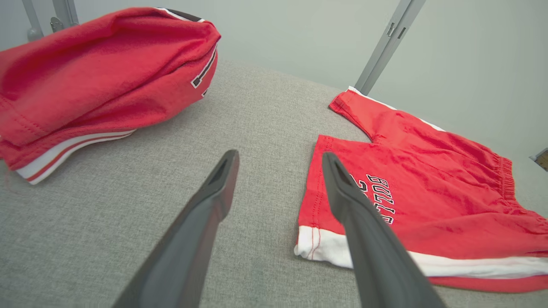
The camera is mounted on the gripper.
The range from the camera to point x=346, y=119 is 0.331 m.
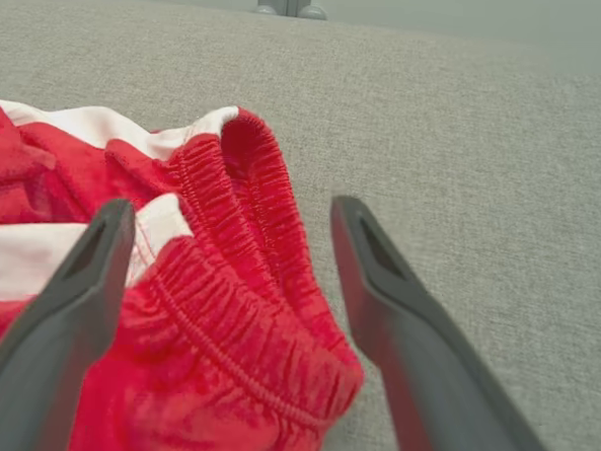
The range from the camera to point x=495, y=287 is 0.184 m.
